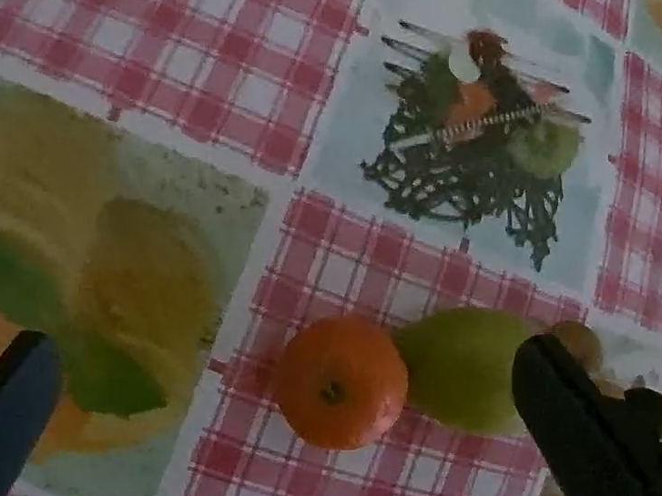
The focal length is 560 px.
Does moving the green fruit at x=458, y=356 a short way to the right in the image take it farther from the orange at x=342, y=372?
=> yes
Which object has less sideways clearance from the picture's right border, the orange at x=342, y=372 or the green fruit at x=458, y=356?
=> the green fruit
